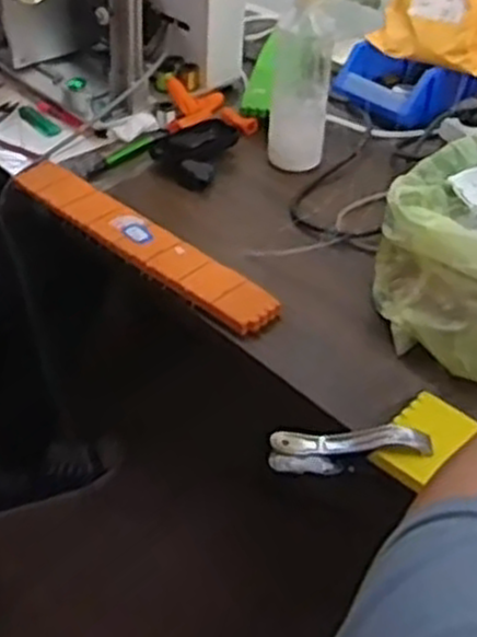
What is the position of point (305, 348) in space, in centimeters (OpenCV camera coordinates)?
(5.7, 2.4, 75.1)

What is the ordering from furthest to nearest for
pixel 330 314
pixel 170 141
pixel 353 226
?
pixel 170 141
pixel 353 226
pixel 330 314

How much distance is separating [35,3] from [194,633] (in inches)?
35.27

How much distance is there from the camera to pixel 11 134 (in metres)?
0.999

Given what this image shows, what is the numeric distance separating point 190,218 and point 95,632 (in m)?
0.673

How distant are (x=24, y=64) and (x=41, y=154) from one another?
204 mm

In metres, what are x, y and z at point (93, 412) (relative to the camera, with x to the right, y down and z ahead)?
(-0.215, 0.135, 1.280)

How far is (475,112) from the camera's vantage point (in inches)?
39.09

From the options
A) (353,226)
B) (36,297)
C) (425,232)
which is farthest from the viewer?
(36,297)

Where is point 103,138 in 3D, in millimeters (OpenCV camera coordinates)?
(-162, -215, 994)

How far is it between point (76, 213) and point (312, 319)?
26.8 cm

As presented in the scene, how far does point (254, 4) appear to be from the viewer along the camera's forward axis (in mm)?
1315

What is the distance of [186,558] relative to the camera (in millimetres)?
1337

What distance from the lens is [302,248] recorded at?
86.1cm

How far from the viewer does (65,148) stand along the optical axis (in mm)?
982

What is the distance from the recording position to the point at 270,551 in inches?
53.84

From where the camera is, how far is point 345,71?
106.5 cm

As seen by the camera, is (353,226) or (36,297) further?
(36,297)

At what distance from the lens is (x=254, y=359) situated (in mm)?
737

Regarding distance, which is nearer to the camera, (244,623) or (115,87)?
(115,87)

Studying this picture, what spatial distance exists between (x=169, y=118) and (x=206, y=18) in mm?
135

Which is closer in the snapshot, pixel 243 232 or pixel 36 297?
pixel 243 232

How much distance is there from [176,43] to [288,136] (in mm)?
227
